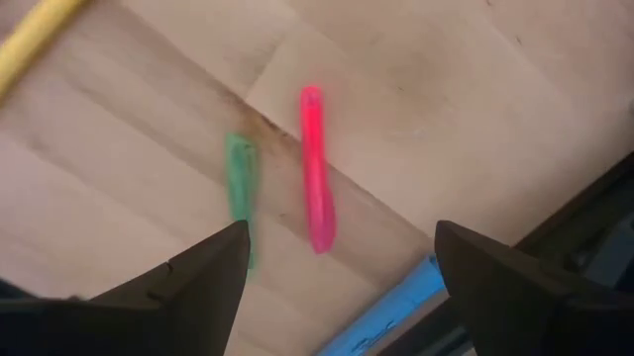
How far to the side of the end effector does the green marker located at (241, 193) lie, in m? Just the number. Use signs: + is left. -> +0.049
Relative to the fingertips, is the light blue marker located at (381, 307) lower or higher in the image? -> Lower
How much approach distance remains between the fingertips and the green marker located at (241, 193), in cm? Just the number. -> 6.0
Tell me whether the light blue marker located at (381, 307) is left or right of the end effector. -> right
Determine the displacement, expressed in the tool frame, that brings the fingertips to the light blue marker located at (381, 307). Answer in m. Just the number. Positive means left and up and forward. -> -0.030, -0.080, +0.055
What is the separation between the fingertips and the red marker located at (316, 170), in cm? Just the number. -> 5.7
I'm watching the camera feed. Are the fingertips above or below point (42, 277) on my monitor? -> Above
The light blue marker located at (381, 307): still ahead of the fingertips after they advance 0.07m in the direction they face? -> No
